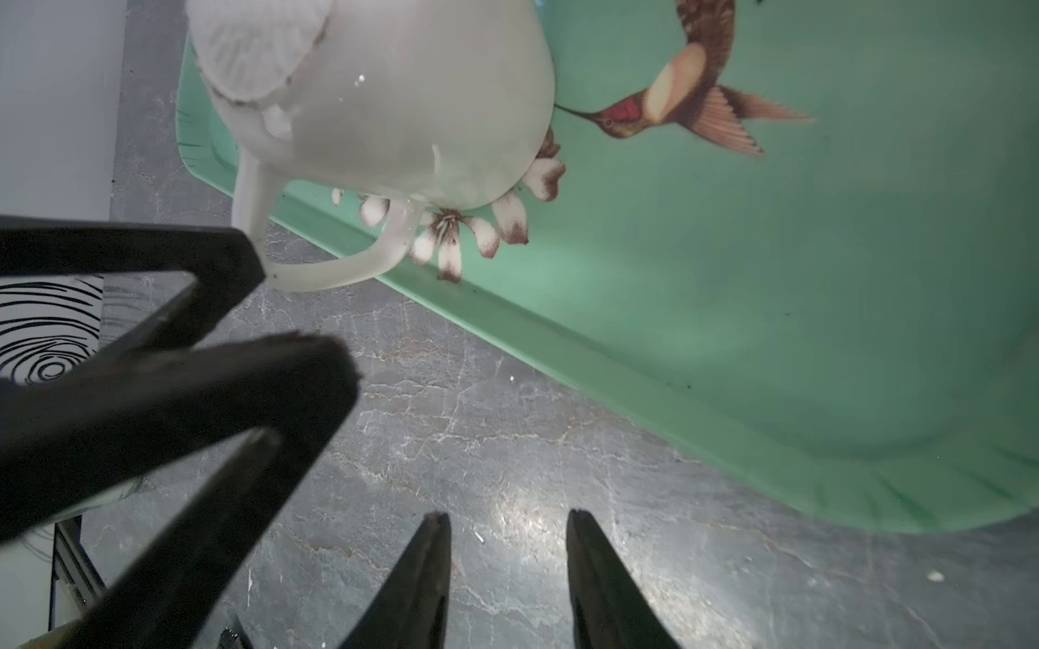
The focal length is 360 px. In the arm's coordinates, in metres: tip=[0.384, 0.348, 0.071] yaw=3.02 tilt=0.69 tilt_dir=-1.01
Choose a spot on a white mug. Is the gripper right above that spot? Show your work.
White mug: at (380, 98)
Going straight down, the gripper lands at: (577, 465)
Error right in the image ≈ -0.021 m
Error up in the image ≈ 0.100 m
Image right, in the arm's axes = (cos(yaw), sin(yaw)) = (cos(3.02), sin(3.02)) = (-0.993, 0.121)
Image up, in the arm's axes = (-sin(yaw), cos(yaw)) = (-0.121, -0.993)
Move = error right * image right + error up * image up = -0.021 * (-0.993, 0.121) + 0.100 * (-0.121, -0.993) = (0.009, -0.102) m
Target = tip + move = (0.384, 0.348) + (0.009, -0.102) = (0.393, 0.246) m
Length of the move = sqrt(0.009^2 + (-0.102)^2) = 0.102 m
Lined up (within 0.02 m)? 0.102 >= 0.02, so no
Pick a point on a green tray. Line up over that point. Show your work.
Green tray: at (791, 305)
Going straight down, the gripper lands at: (577, 465)
Error right in the image ≈ 0.071 m
Error up in the image ≈ 0.057 m
Image right, in the arm's axes = (cos(yaw), sin(yaw)) = (cos(3.02), sin(3.02)) = (-0.993, 0.121)
Image up, in the arm's axes = (-sin(yaw), cos(yaw)) = (-0.121, -0.993)
Move = error right * image right + error up * image up = 0.071 * (-0.993, 0.121) + 0.057 * (-0.121, -0.993) = (-0.077, -0.048) m
Target = tip + move = (0.384, 0.348) + (-0.077, -0.048) = (0.307, 0.300) m
Length of the move = sqrt((-0.077)^2 + (-0.048)^2) = 0.091 m
Lined up already (within 0.02 m)? 0.091 >= 0.02, so no
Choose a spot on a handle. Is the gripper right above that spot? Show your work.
Handle: at (261, 183)
Going straight down, the gripper lands at: (577, 465)
Error right in the image ≈ -0.065 m
Error up in the image ≈ 0.088 m
Image right, in the arm's axes = (cos(yaw), sin(yaw)) = (cos(3.02), sin(3.02)) = (-0.993, 0.121)
Image up, in the arm's axes = (-sin(yaw), cos(yaw)) = (-0.121, -0.993)
Move = error right * image right + error up * image up = -0.065 * (-0.993, 0.121) + 0.088 * (-0.121, -0.993) = (0.054, -0.095) m
Target = tip + move = (0.384, 0.348) + (0.054, -0.095) = (0.438, 0.253) m
Length of the move = sqrt(0.054^2 + (-0.095)^2) = 0.109 m
Lined up (within 0.02 m)? 0.109 >= 0.02, so no
